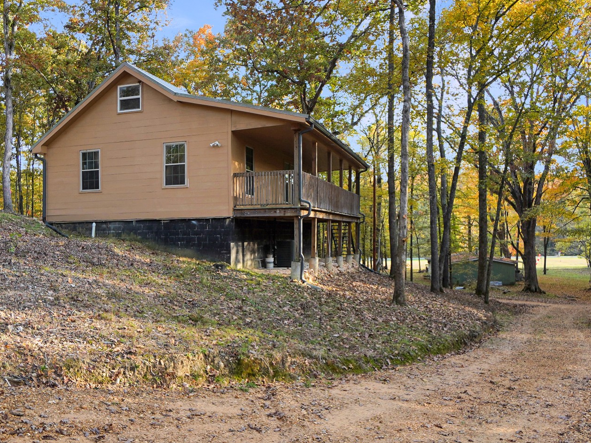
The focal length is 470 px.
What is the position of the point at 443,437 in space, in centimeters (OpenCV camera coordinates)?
(169, 250, 572)

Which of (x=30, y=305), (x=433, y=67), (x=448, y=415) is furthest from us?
(x=433, y=67)

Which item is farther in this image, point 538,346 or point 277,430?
point 538,346

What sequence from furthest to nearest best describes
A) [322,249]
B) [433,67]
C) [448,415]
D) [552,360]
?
[322,249], [433,67], [552,360], [448,415]

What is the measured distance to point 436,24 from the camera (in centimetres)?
2019

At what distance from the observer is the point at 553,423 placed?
6.25 m

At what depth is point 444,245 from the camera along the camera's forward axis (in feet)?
70.6

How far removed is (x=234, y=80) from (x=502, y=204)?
17.9m

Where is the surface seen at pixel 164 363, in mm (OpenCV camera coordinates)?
(-1927, 2066, 6842)

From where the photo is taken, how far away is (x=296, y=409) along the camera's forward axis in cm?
638

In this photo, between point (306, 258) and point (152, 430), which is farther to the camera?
point (306, 258)

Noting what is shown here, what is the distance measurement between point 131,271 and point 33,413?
23.1 ft

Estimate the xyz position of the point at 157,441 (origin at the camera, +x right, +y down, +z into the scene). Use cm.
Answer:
(-141, 223, 477)

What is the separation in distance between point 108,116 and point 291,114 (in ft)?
22.9

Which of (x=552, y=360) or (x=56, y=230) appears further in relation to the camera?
(x=56, y=230)

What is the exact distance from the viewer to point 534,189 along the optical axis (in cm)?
2830

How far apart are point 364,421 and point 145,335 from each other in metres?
3.66

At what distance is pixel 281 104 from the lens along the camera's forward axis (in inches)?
1033

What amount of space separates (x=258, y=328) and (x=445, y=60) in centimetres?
1627

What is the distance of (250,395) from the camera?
22.3ft

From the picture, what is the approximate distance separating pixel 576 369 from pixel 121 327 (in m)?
8.45

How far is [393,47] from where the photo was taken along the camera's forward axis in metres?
21.3

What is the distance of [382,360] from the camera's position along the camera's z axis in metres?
9.30
